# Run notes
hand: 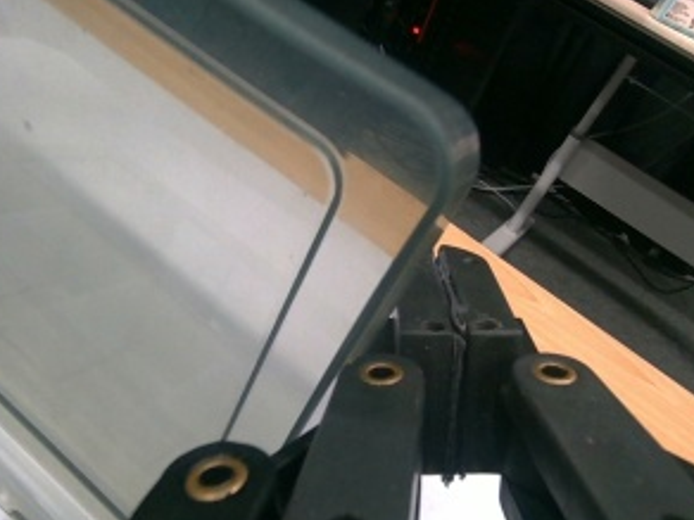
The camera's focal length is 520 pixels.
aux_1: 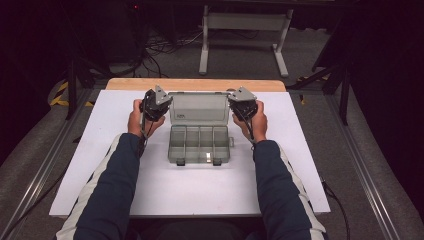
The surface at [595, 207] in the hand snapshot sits 1.76 m from the camera.
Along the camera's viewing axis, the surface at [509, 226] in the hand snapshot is 1.58 m out.
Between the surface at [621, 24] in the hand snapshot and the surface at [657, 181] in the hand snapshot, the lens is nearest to the surface at [621, 24] in the hand snapshot.
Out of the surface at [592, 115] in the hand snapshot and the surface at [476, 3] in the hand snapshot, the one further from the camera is the surface at [476, 3] in the hand snapshot.
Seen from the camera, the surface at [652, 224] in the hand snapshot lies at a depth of 1.41 m.
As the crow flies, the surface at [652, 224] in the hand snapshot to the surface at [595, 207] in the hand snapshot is 0.37 m.
